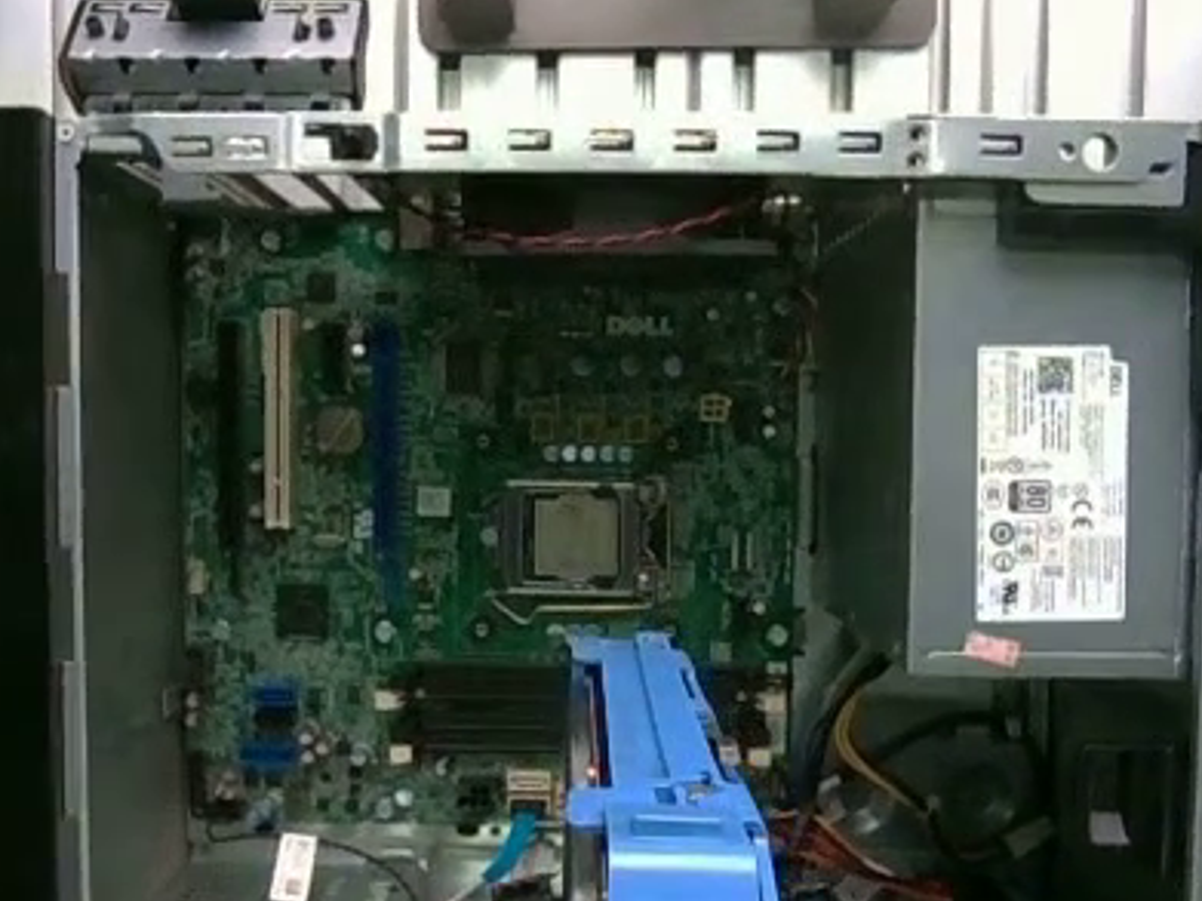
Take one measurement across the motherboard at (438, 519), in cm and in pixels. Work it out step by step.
True size: about 24.1 cm
Edge pixels: (189, 519), (794, 519)
Size in pixels = 794 - 189 = 605 px
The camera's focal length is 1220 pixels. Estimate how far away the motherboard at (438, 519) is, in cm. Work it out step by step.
Distance = focal length * true size / size in pixels = 1220 * 24.1 / 605 = 48.6 cm
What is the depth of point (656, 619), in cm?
48.6
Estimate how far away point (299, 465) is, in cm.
48.0
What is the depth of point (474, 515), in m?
0.483
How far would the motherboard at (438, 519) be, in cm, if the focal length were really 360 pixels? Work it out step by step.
Distance = focal length * true size / size in pixels = 360 * 24.1 / 605 = 14.3 cm
